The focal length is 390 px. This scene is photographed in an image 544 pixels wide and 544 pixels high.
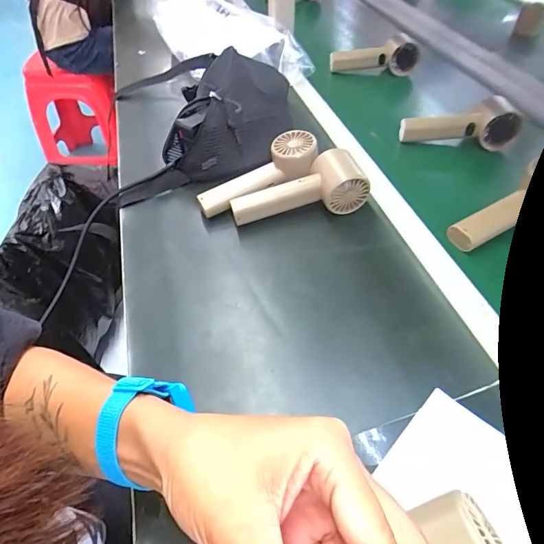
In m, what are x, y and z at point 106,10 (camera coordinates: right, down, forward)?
(-0.508, -0.800, 1.201)

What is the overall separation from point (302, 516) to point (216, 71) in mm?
614

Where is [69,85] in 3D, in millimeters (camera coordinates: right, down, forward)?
(-707, -652, 1373)

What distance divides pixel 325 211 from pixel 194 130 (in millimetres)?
195

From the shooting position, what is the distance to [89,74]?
133.4 centimetres

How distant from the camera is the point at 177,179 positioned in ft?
1.720

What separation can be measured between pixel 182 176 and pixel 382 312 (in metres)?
0.317

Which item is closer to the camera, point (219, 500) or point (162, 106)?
point (219, 500)

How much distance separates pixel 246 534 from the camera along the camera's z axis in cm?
13.6

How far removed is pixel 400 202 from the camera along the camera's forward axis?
0.477 m

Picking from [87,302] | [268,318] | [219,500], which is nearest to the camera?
[219,500]

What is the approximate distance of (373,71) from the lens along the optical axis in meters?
0.743

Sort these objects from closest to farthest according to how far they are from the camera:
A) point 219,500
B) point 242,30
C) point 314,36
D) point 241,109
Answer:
point 219,500 < point 241,109 < point 242,30 < point 314,36

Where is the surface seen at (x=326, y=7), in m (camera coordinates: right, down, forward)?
(0.140, -0.676, 1.005)

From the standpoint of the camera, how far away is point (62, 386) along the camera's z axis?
25.3 cm

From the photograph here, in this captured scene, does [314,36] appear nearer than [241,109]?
No

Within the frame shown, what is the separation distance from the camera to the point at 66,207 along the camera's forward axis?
2.467ft

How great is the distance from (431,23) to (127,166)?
2.638 ft

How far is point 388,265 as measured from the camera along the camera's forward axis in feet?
1.358

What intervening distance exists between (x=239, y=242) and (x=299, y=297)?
10.9 cm

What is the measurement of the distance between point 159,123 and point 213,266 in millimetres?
431

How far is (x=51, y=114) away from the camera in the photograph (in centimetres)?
149.9

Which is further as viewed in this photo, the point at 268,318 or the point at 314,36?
the point at 314,36
